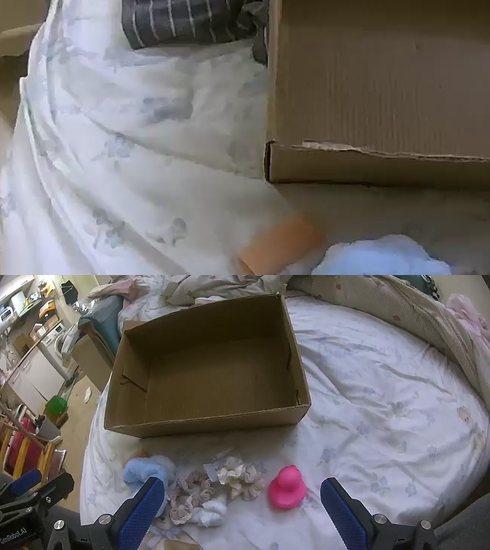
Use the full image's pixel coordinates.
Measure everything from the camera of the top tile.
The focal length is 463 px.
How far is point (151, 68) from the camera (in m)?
0.355
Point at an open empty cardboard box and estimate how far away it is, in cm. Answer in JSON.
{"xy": [467, 49], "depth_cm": 33.5}
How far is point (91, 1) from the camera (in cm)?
41.2
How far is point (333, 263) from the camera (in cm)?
21.8
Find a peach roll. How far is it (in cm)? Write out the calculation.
Pixel: (283, 244)
Opposite edges: (243, 270), (316, 224)
Size in the image = √((316 - 243)² + (270 - 224)²) = 86 px
Real size ≈ 5.2 cm
Depth = focal length × real size / size in the image = 463 × 5.2 / 86 = 28.0 cm
